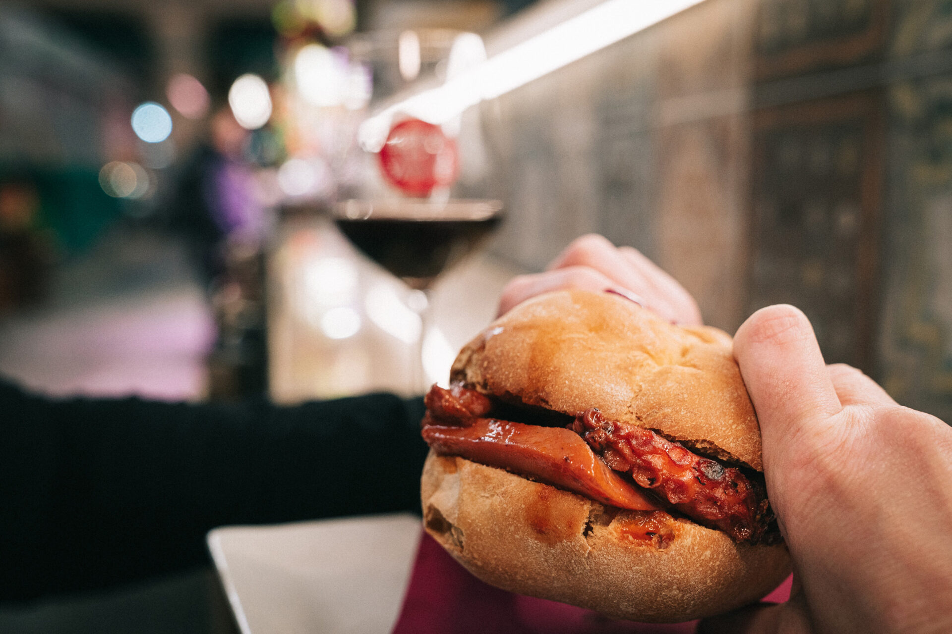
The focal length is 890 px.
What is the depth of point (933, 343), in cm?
38.4
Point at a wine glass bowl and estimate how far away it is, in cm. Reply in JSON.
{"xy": [417, 233], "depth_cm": 43.3}
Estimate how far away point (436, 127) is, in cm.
42.6
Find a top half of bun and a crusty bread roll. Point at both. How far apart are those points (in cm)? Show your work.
Top half of bun: at (619, 371), depth ≈ 26.0 cm
Crusty bread roll: at (583, 528), depth ≈ 24.9 cm
Offset across the image ≈ 4.5 cm
Depth offset = 26.0 − 24.9 = 1.1 cm
Distance = √(offset across the image² + depth offset²) = √(4.5² + 1.1²) = 4.6 cm
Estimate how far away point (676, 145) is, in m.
0.55
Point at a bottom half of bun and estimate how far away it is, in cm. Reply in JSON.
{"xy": [586, 549], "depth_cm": 24.8}
